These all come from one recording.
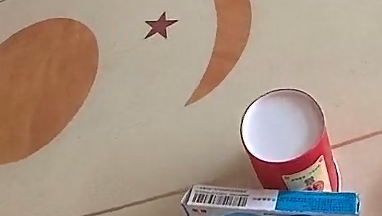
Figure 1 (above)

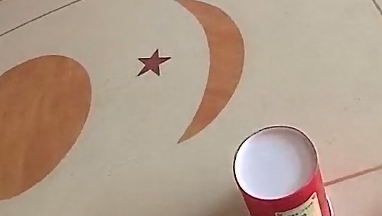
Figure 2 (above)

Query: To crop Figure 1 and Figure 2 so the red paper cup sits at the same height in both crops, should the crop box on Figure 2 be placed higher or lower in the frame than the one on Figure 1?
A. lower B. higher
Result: A.
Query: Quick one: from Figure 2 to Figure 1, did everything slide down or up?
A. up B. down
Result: A.
